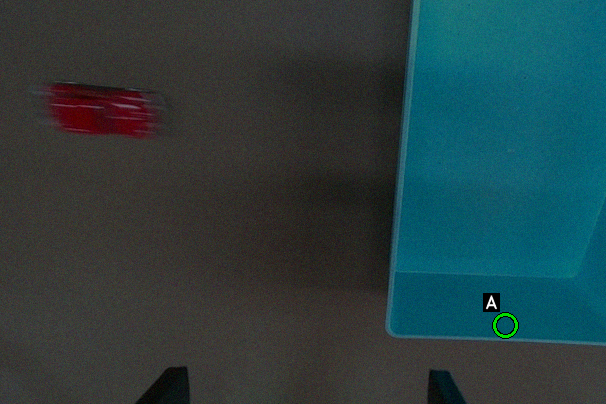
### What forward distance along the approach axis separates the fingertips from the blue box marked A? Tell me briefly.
Looks like 23.6 centimetres.

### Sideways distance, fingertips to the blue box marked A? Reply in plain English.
18.0 centimetres right to line up with the blue box marked A.

